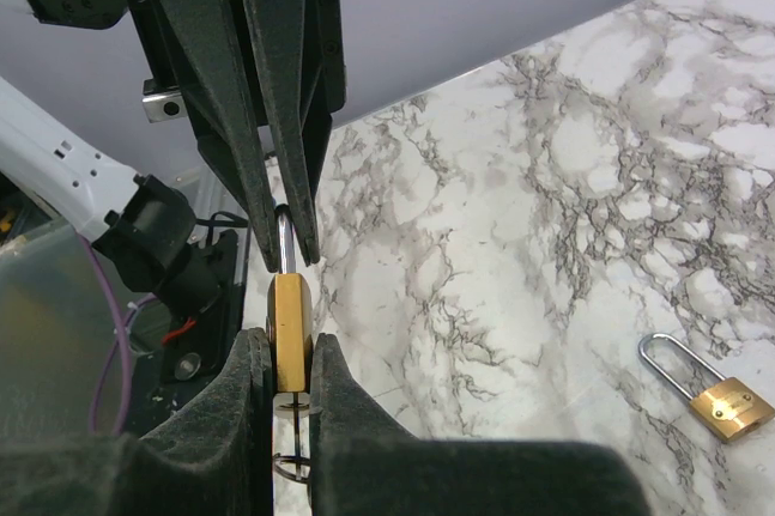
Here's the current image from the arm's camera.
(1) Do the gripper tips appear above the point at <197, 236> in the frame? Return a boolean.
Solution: False.
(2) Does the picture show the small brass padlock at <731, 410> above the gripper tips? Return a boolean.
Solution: False.
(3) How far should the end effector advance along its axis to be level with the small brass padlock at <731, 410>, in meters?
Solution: Approx. 0.043 m.
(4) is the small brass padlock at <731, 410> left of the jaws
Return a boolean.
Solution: false
